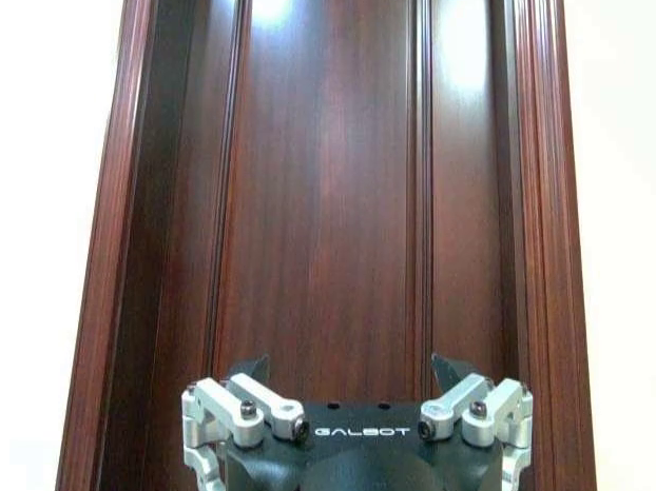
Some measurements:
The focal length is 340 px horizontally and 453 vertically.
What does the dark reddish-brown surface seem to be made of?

Polished wood

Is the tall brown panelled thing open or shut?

It appears to be shut.

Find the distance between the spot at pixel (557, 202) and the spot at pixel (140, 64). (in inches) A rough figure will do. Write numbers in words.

thirty inches

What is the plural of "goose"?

The plural of "goose" is "geese".

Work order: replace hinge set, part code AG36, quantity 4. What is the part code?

The part code is AG36.

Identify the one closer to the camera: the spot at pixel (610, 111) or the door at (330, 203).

the spot at pixel (610, 111)

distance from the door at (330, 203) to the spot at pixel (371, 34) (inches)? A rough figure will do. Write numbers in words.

eleven inches

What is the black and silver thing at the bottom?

A robot gripper

